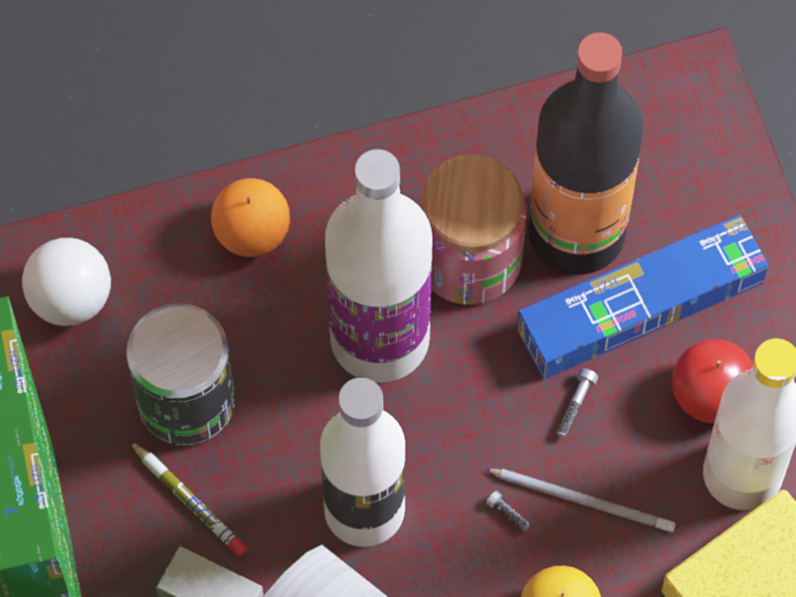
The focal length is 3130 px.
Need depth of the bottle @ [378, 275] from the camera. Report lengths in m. Approximately 2.21 meters.
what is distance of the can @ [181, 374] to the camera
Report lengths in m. Approximately 2.27 meters.
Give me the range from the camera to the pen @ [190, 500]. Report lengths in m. Approximately 2.34 meters.
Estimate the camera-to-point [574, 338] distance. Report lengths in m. Approximately 2.36 meters.
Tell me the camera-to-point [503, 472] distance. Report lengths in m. Approximately 2.35 meters.
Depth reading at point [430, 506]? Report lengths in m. Approximately 2.35 meters.
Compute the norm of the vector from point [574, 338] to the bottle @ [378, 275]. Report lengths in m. Approximately 0.22 meters.
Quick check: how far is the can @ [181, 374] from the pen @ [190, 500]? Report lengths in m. Approximately 0.12 meters.
